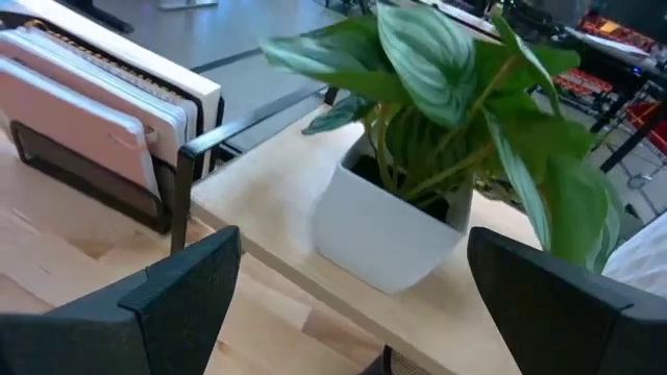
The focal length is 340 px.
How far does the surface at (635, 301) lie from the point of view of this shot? Looking through the camera, the surface at (635, 301) is about 61 mm away.
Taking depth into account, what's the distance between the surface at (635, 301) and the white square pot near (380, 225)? distance from the surface at (635, 301) to the white square pot near (380, 225) is roughly 117 mm
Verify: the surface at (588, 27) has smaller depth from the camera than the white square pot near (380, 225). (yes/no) No
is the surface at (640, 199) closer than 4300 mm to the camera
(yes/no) Yes
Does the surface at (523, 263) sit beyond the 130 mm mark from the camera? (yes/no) No
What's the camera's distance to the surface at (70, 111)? Relative to the camera, the surface at (70, 111) sits at a depth of 277 mm.
